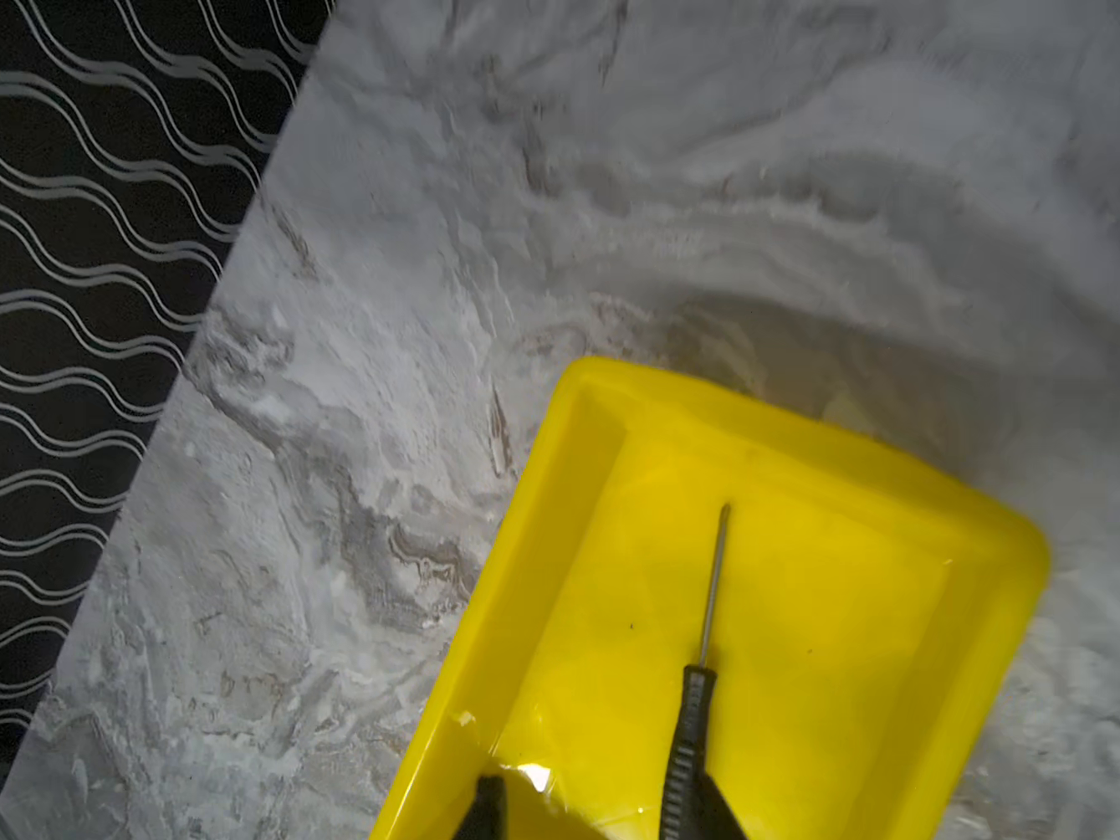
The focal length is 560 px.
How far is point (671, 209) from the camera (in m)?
0.321
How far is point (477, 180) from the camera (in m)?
0.372
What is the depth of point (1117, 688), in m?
0.220
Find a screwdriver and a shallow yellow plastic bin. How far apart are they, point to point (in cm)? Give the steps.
Screwdriver: pixel (688, 747), depth ~ 25.9 cm
Shallow yellow plastic bin: pixel (884, 576), depth ~ 25.2 cm
Offset in the image plane ~ 11.4 cm
Depth offset = 25.9 - 25.2 = 0.7 cm
Total distance = sqrt(offset in the image plane**2 + depth offset**2) = sqrt(11.4**2 + 0.7**2) = 11.4 cm
